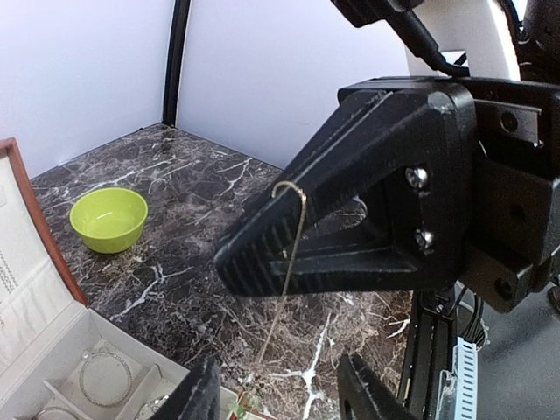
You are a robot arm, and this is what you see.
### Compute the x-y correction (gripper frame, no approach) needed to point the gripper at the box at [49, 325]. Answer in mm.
You'd move 212mm to the left and 97mm down.

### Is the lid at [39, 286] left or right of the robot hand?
Left, that's it.

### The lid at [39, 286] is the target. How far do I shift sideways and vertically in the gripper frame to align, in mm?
It's 211mm to the left and 58mm down.

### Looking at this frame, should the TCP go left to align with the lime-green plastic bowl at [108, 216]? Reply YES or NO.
YES

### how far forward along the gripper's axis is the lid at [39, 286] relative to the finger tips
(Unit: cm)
Approximately 9.8cm.

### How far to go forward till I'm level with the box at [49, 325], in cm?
Close to 8.7cm.

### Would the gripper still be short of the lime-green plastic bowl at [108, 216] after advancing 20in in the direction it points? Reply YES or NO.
NO

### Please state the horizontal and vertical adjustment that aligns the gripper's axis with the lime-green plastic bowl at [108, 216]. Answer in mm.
It's 255mm to the left and 87mm down.

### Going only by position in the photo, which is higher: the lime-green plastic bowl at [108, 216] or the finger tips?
The lime-green plastic bowl at [108, 216] is higher in the photo.

